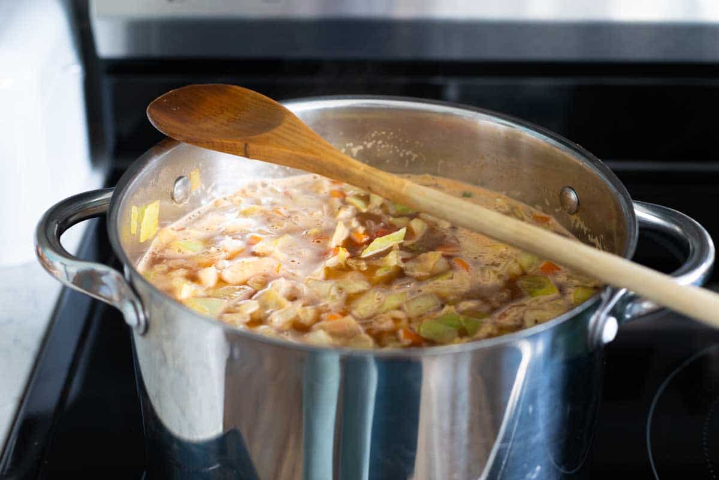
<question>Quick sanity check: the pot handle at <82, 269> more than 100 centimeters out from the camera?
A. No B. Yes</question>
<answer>A. No</answer>
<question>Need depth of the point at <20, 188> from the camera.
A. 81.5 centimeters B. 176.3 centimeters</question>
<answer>A. 81.5 centimeters</answer>
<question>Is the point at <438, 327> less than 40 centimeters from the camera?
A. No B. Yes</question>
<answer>A. No</answer>
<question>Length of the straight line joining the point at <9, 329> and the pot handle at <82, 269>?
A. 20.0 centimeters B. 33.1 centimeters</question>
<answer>A. 20.0 centimeters</answer>
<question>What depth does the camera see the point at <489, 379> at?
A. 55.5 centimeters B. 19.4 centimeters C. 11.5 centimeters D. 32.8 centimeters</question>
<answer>A. 55.5 centimeters</answer>
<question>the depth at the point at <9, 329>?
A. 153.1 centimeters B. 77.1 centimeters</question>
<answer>B. 77.1 centimeters</answer>
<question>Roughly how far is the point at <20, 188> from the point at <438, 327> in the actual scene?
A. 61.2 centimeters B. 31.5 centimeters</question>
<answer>B. 31.5 centimeters</answer>
